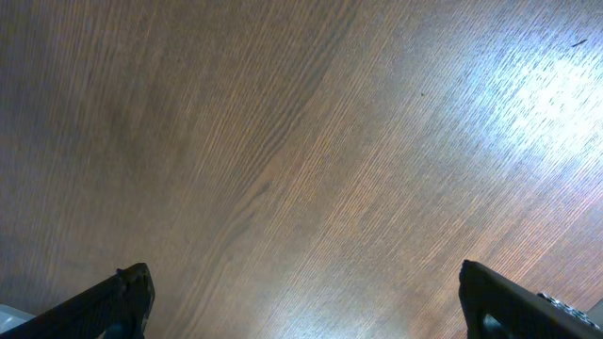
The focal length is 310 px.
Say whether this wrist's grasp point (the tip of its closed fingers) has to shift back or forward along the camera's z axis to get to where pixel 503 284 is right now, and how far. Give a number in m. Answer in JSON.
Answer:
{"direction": "back", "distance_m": 0.022}

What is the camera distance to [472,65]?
0.255 meters

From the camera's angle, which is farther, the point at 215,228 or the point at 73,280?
the point at 73,280

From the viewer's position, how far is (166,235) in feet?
1.072

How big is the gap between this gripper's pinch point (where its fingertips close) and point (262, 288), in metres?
0.273

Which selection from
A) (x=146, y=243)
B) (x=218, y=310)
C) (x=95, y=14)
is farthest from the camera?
(x=218, y=310)

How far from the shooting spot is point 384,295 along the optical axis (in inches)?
13.40

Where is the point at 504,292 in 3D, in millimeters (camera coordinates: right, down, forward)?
(48, 29, 71)

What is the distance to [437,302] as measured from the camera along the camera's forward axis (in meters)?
0.341

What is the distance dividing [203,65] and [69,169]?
178 millimetres

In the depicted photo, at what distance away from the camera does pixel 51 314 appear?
66 mm

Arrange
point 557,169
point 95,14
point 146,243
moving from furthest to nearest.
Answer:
point 146,243 → point 557,169 → point 95,14

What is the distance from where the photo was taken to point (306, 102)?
0.889ft

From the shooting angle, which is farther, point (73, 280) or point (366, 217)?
point (73, 280)

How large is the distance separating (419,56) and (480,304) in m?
0.223

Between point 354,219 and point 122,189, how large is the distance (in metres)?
0.238

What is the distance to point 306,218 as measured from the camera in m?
0.311

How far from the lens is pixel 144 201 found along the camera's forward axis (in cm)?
31.3

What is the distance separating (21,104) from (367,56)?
321 mm

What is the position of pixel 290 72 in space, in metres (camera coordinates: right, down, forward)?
(-0.007, -0.082, 0.263)

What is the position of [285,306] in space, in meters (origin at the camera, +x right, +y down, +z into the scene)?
(-0.016, 0.160, 0.352)

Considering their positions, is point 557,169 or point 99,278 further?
point 99,278

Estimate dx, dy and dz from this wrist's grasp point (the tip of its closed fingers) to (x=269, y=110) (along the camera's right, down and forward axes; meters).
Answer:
(-0.026, -0.087, 0.180)

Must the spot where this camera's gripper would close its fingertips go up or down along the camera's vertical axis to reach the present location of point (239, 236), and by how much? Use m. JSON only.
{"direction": "down", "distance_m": 0.037}

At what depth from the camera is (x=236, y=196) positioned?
0.306 m

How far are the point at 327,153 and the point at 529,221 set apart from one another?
0.216m

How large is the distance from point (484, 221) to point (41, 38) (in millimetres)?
443
